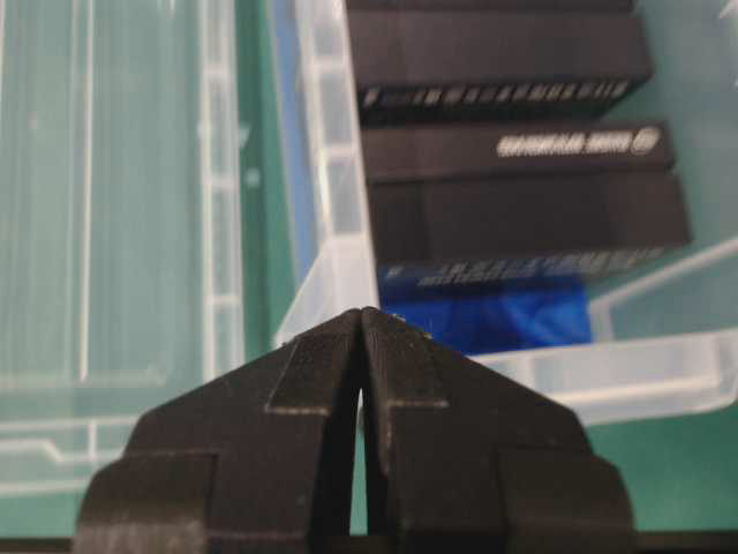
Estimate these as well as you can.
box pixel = 336,186
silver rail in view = No
